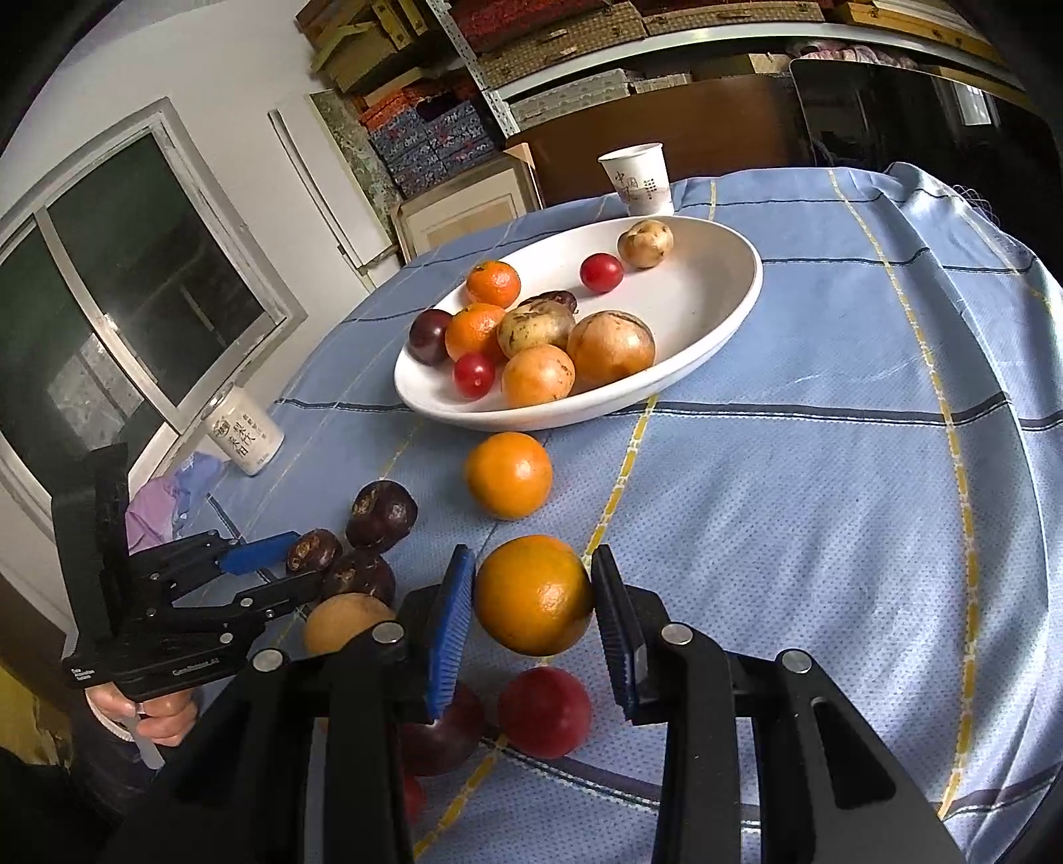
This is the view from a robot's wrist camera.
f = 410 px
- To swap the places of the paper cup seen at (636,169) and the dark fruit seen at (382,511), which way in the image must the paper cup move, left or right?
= left
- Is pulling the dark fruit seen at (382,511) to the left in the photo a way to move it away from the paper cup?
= yes
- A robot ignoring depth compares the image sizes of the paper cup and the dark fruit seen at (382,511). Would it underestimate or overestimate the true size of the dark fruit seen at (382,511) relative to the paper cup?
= overestimate
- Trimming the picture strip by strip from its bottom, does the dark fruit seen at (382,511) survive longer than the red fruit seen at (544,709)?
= yes
